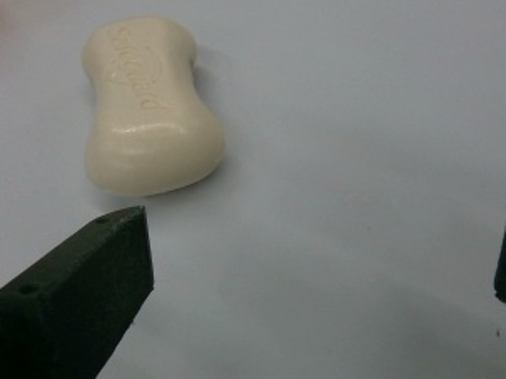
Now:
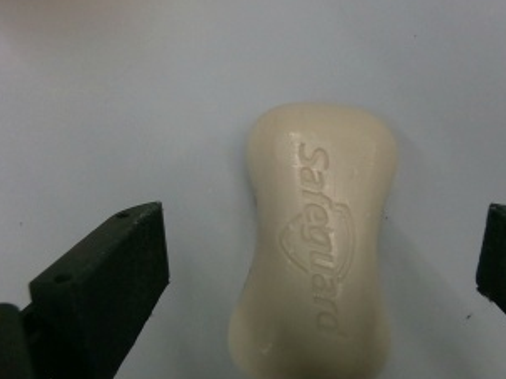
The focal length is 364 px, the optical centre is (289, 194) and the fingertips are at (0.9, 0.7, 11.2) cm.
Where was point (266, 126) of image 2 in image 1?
[87, 38]
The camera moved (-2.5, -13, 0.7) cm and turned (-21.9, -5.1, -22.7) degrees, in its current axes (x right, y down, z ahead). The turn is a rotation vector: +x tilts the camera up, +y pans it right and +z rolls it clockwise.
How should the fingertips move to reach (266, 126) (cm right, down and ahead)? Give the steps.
Match in image 1: (87, 38)
Lens distortion: small
Without the rotation = (87, 38) rotated by (21.9, 5.1, 22.7) degrees = (195, -246)
Shift in y = -246 - 126 = -372 px
Pixels from centre = -246 - 194 = -440 px
Depth = (focal length * move down - pixels from centre * move ahead) / shift = (364 * (-13) - (-440) * 0.7) / (-372) = (-4732 - (-308)) / (-372) = -4424 / (-372) = 11.9 cm
Right of the camera = (x - centre x) * depth / focal length = (266 - 289) * 11.9 / 364 = -0.8 cm
Down from the camera = (y - centre y) * depth / focal length = (126 - 194) * 11.9 / 364 = -2.2 cm
From the fingertips = (right, down, depth) - fingertips = (-0.8, -2.2, 11.9) - (0.9, 0.7, 11.2) = (-1.7, -2.9, 0.7) cm
Would closing now pinch that exact spot? no
